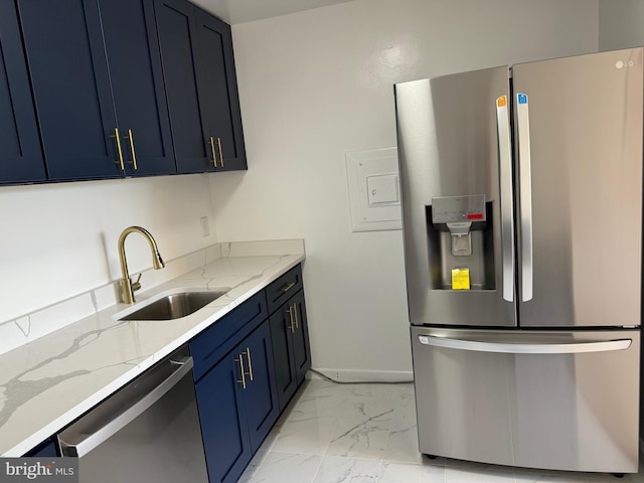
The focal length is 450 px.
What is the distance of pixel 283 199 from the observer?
111 inches

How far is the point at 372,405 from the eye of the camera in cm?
262

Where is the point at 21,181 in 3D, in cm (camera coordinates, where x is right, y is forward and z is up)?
(-87, 130, 17)

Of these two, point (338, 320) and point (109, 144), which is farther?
point (338, 320)

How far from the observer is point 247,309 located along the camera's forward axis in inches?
81.0

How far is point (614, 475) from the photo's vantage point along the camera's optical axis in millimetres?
1897

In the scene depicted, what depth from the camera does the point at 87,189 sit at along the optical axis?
6.46ft

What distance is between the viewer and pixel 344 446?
226 centimetres

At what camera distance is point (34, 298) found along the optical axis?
5.60ft

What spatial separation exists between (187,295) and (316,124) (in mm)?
1235

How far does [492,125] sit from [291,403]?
6.33 feet

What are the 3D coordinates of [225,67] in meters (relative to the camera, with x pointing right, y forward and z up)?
(-0.56, 2.62, 1.01)

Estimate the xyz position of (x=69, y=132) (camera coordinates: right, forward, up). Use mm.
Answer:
(-818, 1466, 354)

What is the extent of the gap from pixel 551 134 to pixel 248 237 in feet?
6.15

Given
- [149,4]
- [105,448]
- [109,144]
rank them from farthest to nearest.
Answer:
[149,4]
[109,144]
[105,448]

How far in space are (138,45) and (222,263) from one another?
1335mm

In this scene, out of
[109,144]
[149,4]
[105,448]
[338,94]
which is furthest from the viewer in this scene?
[338,94]

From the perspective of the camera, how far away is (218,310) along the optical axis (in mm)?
1780

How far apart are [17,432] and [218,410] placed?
0.86 m

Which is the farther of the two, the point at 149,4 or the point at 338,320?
the point at 338,320

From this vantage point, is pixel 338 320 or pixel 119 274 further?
pixel 338 320

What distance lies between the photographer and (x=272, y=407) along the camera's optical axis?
7.60 feet

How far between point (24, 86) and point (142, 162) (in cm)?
53
